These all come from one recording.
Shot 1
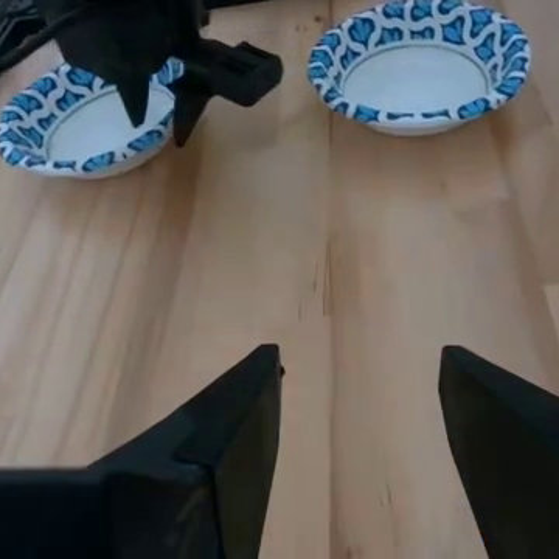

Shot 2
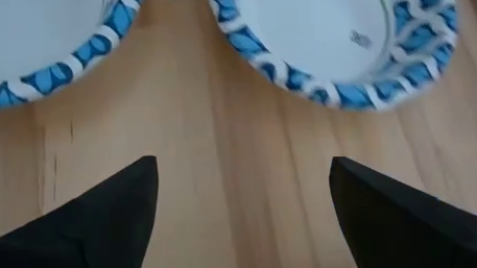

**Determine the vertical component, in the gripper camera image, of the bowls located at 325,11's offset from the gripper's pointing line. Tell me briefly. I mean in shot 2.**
Approximately 0.036 meters up.

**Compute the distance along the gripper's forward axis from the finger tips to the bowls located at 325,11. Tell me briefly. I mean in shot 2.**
0.189 meters along the approach axis.

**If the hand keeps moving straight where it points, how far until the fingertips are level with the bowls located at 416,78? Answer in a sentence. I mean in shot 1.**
That'd be 0.404 meters.

